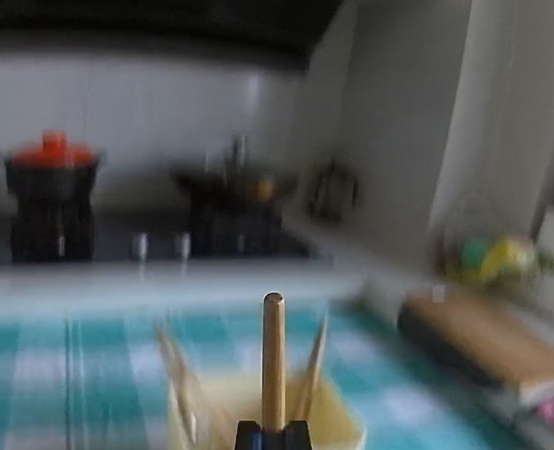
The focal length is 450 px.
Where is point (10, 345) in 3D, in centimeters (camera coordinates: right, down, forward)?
(-40.8, 16.7, 59.0)

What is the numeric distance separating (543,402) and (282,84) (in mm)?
1117

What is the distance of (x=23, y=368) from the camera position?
0.547 metres

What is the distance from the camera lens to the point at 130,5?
97.7cm

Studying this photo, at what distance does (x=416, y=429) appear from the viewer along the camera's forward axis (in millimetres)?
567

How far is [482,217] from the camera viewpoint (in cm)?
106.6

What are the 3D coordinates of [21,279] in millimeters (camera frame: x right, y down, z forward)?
(-439, 77, 694)

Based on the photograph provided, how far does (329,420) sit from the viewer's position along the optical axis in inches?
15.92

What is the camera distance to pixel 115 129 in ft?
3.891

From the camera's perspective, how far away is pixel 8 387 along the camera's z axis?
50.0 cm

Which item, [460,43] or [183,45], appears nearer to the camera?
[460,43]

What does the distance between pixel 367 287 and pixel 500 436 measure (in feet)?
1.431

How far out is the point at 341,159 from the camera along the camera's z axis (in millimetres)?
1440

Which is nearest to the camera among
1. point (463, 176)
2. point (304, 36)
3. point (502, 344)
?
point (502, 344)

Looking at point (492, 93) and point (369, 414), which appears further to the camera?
point (492, 93)

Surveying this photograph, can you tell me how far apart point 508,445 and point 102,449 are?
0.561 meters

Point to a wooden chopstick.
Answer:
(274, 362)

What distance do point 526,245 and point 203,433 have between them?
888 mm
